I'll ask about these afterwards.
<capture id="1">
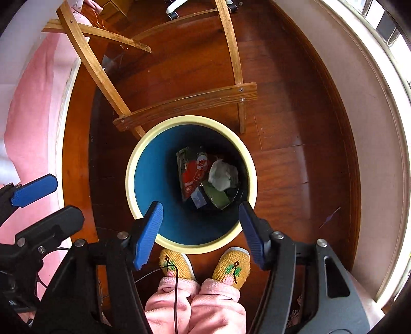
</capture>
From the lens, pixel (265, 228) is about 3.2 in away.
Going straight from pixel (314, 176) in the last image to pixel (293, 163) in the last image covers 3.7 in.
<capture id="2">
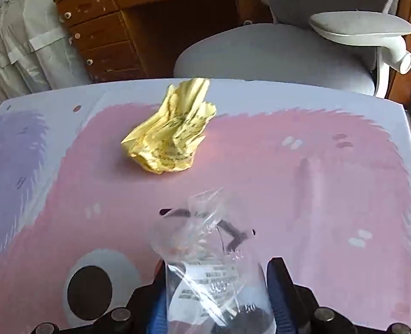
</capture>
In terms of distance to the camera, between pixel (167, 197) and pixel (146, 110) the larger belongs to pixel (146, 110).
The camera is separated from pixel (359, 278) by 5.1 in.
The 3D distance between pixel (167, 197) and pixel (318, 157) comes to 4.6 in.
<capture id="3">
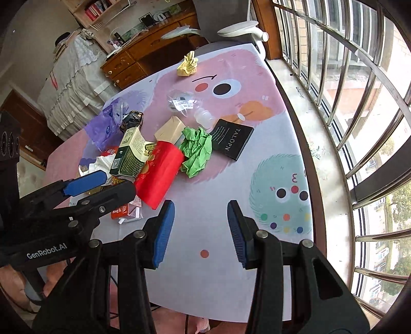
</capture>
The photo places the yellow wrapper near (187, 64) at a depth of 14.9 in.
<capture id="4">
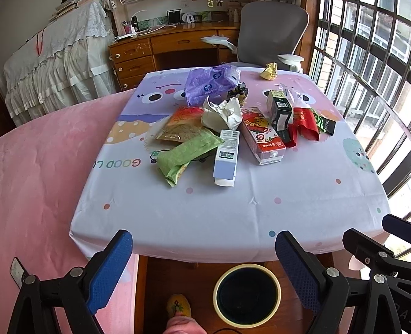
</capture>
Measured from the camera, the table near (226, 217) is 9.8 in away.
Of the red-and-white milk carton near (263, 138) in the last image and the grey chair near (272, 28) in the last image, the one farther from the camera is the grey chair.
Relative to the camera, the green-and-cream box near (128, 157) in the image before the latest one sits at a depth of 9.1 in.
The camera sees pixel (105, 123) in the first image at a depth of 25.7 in.
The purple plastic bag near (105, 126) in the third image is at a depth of 14.3 in.
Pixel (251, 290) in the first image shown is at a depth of 16.7 in.
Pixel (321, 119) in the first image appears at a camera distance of 17.0 in.
